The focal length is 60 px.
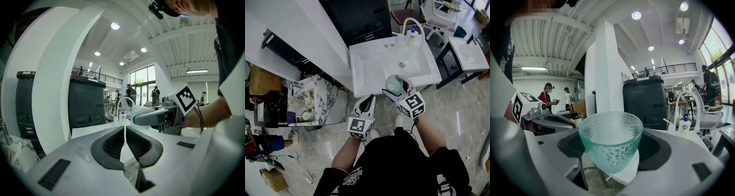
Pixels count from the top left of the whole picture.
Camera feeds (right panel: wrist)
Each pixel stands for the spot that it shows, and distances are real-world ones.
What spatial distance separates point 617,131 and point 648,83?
653 mm

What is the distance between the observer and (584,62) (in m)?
1.937

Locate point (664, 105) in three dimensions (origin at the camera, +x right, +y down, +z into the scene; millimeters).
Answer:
(581, 85, 516)

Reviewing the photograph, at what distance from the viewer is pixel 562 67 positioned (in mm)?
2126

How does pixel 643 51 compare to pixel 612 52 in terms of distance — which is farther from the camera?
pixel 643 51

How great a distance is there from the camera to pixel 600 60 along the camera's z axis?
55.8 cm

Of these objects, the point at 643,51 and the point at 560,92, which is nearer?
the point at 560,92

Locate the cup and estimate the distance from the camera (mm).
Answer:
(610, 141), 97 mm

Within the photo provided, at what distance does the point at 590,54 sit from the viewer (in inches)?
53.32

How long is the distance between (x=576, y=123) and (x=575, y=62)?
2.229 m

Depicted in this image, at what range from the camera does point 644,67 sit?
5.107m

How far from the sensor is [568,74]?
2.498m

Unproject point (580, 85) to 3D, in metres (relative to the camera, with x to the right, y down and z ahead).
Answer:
(-1.222, -0.491, 1.974)

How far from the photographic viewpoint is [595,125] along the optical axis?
0.091 meters

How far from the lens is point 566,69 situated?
2.323m

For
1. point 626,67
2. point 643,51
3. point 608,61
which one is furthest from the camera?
point 643,51

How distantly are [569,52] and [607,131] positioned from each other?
262.1 cm

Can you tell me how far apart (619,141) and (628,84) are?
63.7cm
